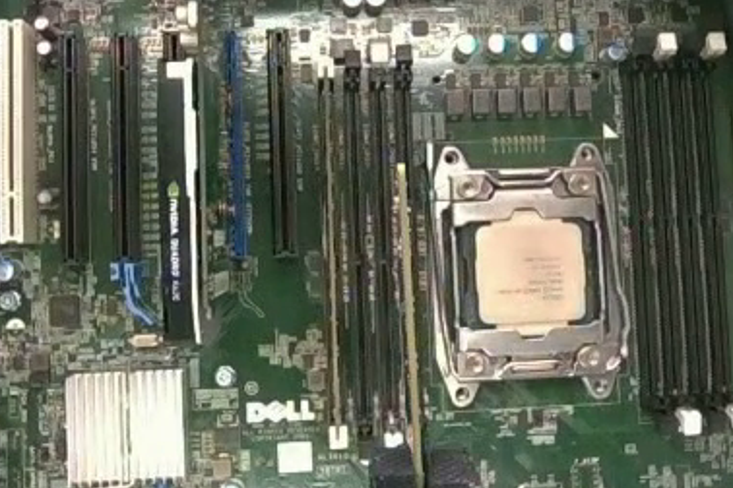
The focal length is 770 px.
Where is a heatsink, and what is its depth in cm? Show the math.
Pixel: (123, 415)
Endpoints: (66, 432), (182, 427)
Span in pixels = √((182 - 66)² + (432 - 427)²) = 116 px
Physical span ≈ 4.3 cm
Depth = focal length · physical span / span in pixels = 770 · 4.3 / 116 = 28.5 cm
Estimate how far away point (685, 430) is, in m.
0.291
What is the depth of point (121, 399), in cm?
29.0
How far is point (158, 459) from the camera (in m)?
0.289
